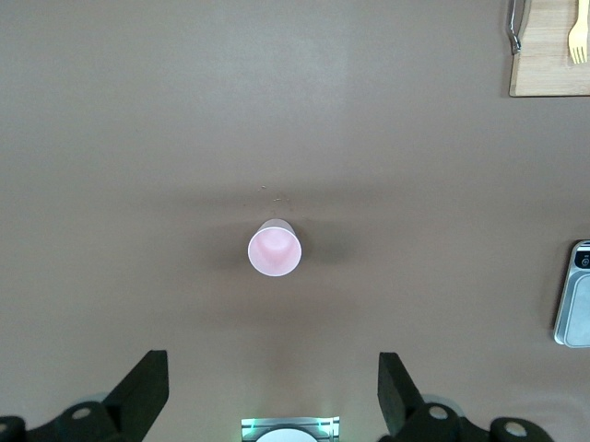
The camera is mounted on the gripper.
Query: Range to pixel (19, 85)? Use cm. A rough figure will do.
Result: About 51 cm
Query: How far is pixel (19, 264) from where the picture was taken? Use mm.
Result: About 588 mm
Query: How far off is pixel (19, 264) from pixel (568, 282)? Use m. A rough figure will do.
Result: About 0.93 m
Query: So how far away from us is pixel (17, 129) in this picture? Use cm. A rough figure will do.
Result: About 53 cm
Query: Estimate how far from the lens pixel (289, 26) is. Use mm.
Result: About 500 mm
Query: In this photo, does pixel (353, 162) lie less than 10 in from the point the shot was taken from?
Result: No
